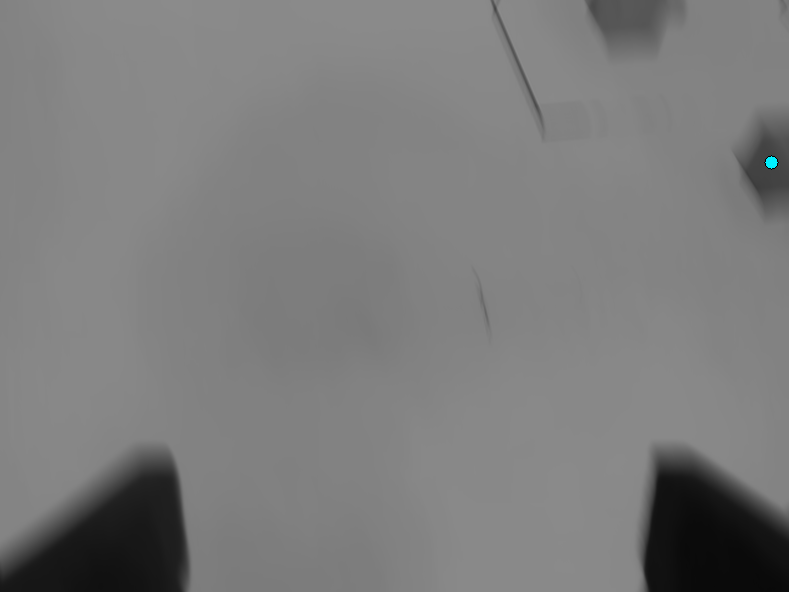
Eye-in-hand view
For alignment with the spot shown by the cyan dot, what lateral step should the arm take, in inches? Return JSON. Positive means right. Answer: {"right_in": 9.2}
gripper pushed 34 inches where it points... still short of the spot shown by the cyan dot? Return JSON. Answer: {"answer": false}
